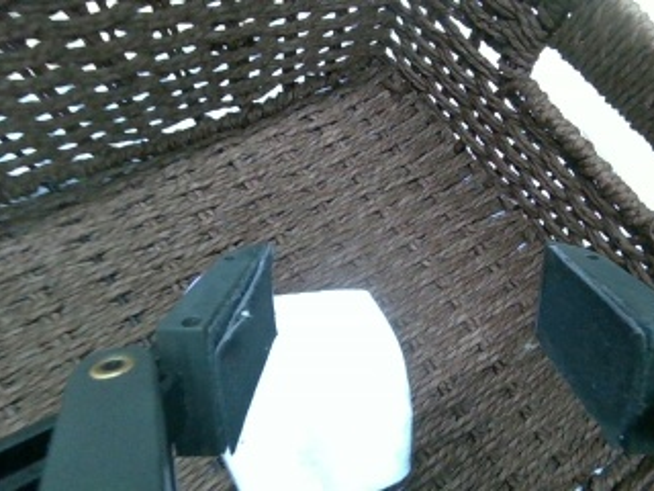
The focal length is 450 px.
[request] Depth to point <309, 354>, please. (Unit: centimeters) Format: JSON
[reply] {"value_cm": 18}
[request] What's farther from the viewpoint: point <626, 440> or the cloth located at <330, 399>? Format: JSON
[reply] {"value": "cloth located at <330, 399>"}
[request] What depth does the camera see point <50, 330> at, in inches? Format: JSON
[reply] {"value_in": 8}
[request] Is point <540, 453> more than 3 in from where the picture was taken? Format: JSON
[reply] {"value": true}
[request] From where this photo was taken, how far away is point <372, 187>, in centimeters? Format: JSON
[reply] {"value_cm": 23}
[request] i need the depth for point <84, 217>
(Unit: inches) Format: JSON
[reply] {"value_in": 8}
